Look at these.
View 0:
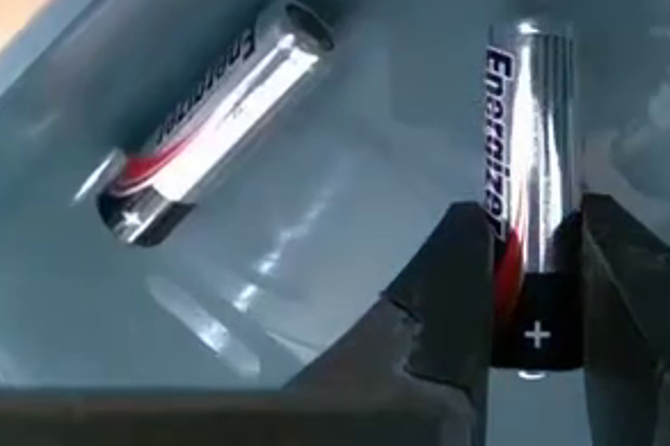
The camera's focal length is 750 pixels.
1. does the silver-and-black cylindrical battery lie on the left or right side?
right
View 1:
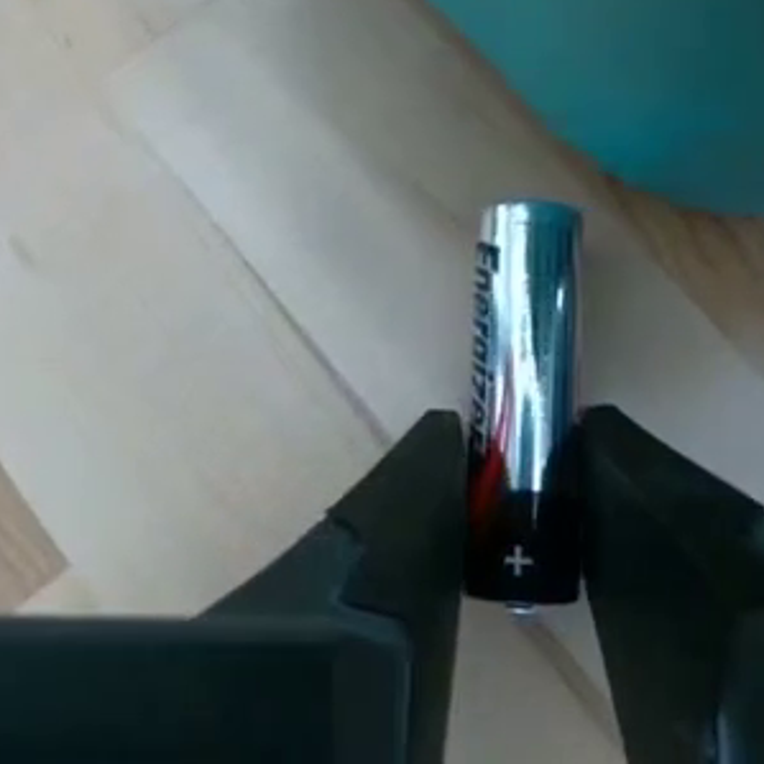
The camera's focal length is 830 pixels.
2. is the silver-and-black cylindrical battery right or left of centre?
right
